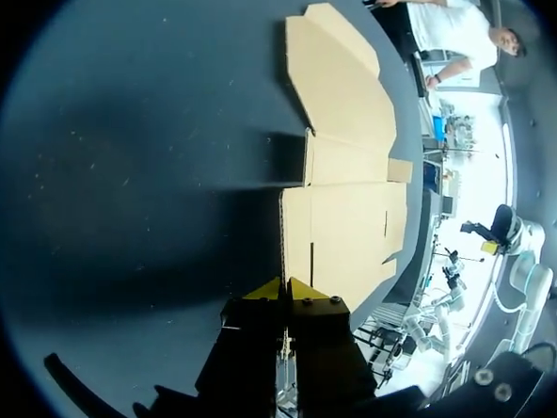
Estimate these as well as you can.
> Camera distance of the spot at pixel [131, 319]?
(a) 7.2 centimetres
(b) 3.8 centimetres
a
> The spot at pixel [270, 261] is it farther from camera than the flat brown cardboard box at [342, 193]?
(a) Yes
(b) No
b
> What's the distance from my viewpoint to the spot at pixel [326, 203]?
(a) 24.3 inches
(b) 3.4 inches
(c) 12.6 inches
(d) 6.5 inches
d
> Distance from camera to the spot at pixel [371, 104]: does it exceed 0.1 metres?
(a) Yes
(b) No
a
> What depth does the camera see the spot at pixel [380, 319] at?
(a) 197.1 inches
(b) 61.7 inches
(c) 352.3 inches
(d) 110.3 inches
b
